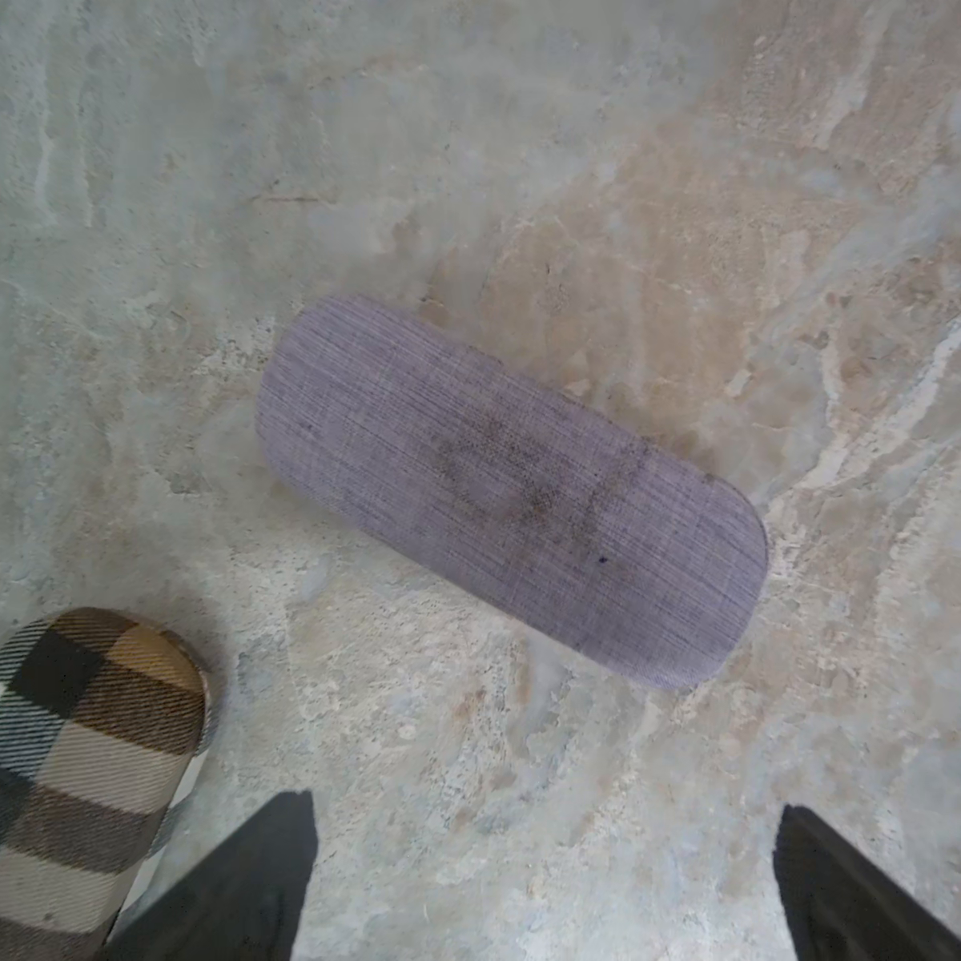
Q: Quick sanity check: is the tan plaid case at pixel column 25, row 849 closer than 31 cm to the end effector tips?
A: yep
